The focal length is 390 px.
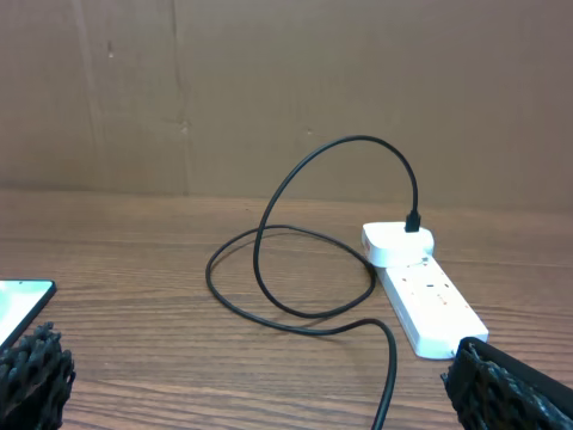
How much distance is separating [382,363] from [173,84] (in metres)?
0.465

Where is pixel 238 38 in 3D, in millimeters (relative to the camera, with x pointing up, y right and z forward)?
(244, -68, 533)

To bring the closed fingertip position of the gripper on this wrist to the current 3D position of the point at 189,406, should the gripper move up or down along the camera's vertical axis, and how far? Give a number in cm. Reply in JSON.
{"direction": "down", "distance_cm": 10.9}

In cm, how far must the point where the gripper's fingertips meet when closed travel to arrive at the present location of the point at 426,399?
25.6

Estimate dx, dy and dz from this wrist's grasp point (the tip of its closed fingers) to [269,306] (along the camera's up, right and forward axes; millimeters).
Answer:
(-58, -13, 297)

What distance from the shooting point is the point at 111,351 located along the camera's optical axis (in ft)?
1.075

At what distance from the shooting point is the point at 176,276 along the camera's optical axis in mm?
430

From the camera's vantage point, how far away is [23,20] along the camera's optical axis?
0.531 meters

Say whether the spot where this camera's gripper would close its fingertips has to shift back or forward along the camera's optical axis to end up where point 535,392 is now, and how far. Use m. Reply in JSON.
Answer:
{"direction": "back", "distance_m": 0.023}

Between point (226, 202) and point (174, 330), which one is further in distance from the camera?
point (226, 202)

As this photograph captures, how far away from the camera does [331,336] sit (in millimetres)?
356

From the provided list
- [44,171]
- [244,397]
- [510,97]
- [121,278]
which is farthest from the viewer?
[44,171]

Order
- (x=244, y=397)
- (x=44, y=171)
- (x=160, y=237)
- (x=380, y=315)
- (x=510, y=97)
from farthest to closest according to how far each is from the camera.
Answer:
(x=44, y=171) > (x=510, y=97) > (x=160, y=237) > (x=380, y=315) > (x=244, y=397)

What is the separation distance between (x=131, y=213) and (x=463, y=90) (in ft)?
1.673

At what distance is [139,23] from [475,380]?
590 millimetres

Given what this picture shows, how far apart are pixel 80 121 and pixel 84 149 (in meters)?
0.047

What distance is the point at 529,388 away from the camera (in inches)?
2.86

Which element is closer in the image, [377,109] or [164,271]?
[164,271]

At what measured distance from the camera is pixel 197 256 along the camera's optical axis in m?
0.470

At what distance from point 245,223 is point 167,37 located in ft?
0.933

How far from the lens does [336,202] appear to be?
0.621 metres

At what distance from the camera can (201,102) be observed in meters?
0.572

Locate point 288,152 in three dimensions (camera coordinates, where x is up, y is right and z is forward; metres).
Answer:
(0.097, 0.002, 0.602)

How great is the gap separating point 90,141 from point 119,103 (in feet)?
0.281

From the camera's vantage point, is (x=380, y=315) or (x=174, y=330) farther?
(x=380, y=315)

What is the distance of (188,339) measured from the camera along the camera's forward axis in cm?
34.4

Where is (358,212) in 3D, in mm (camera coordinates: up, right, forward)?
(5, 108, 596)
